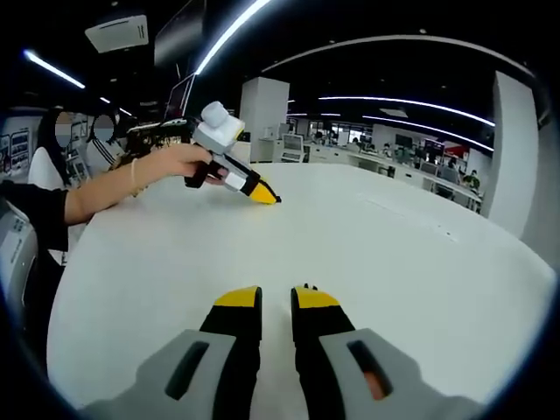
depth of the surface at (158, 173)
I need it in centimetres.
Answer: It's about 25.5cm away.
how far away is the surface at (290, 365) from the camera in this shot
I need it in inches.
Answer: The camera is 3.5in from the surface at (290, 365).
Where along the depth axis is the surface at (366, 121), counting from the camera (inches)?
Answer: It's about 182.6in away.
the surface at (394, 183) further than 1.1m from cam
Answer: No.
